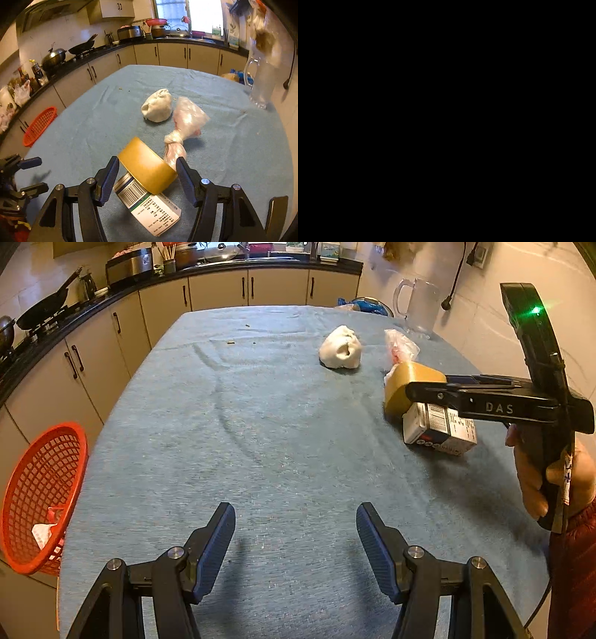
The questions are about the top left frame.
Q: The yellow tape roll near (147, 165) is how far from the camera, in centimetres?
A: Depth: 11.0 centimetres.
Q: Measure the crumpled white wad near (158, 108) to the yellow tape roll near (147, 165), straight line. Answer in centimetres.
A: roughly 11.5 centimetres
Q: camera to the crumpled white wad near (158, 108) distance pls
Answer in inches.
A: 7.7 inches.
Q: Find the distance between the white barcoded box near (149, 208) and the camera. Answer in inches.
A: It's about 3.8 inches away.
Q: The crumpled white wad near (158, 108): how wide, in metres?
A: That'd be about 0.065 metres.
